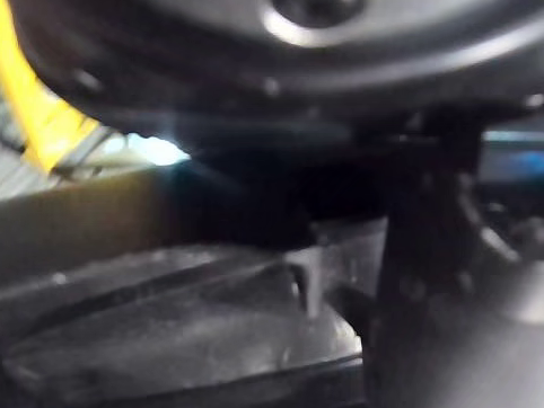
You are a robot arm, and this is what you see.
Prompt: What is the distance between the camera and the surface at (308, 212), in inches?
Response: That's 2.8 in.

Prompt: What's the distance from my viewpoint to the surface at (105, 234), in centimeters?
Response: I'd say 7.3 cm.

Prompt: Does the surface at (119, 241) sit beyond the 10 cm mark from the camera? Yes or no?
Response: no

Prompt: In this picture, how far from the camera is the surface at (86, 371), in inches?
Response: Estimated at 3.2 in.

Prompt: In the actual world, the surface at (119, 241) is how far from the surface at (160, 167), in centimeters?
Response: Close to 2.0 cm.

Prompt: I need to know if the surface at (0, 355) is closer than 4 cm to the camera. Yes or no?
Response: no

